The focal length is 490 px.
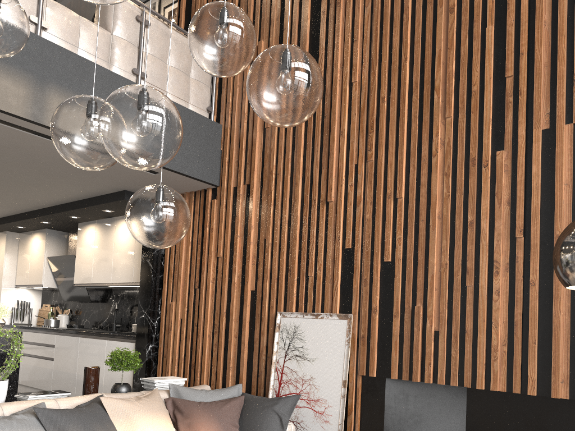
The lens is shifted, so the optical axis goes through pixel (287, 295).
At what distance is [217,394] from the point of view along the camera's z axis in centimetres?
375

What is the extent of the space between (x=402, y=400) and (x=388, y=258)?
3.37 ft

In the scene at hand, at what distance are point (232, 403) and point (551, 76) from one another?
2.99 metres

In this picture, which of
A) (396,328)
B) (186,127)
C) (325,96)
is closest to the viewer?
(396,328)

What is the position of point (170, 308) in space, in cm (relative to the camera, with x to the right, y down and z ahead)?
(-118, 14, 499)

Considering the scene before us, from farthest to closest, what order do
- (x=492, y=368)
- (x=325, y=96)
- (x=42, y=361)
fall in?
(x=42, y=361) → (x=325, y=96) → (x=492, y=368)

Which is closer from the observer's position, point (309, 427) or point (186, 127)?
point (309, 427)

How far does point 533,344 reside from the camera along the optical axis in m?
2.91

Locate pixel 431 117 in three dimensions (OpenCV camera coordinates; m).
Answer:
(1.01, -1.26, 3.46)

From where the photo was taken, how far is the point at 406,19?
3598mm

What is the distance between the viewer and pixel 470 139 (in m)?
3.25

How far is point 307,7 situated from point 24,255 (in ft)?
18.0

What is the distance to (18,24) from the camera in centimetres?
137

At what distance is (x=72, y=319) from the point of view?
7.16 metres

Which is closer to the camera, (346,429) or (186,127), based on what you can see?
(346,429)

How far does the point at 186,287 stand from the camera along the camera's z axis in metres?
4.90

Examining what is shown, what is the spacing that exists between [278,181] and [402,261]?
1382 millimetres

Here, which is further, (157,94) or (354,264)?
(354,264)

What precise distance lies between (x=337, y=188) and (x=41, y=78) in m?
2.25

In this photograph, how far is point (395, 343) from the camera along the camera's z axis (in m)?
3.47

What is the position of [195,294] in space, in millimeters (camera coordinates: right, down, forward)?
(-909, -6, 4837)

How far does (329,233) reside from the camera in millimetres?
3889

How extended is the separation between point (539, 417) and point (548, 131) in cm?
184
